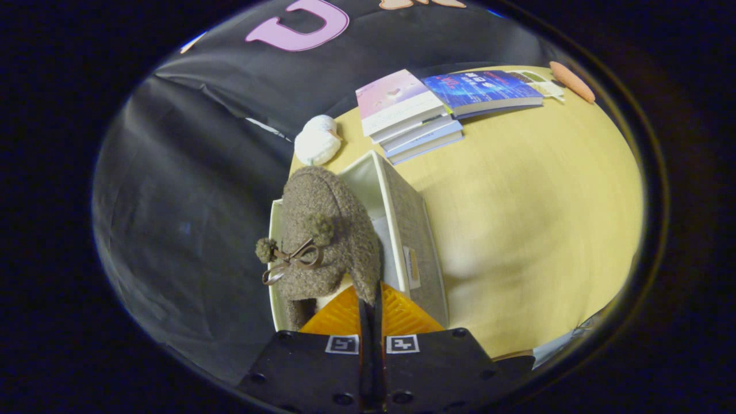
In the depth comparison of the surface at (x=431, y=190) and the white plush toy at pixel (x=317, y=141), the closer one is the surface at (x=431, y=190).
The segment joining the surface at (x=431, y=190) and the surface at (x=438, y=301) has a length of 21.2 cm.
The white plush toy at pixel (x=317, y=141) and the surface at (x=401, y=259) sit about 41.2 cm from each other.
